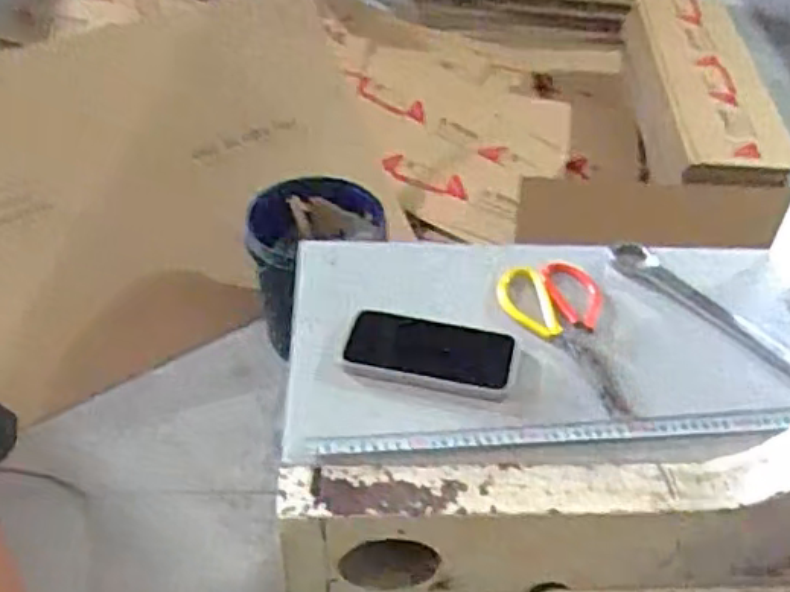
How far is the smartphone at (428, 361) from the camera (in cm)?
80.6
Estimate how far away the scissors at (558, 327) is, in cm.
82.8
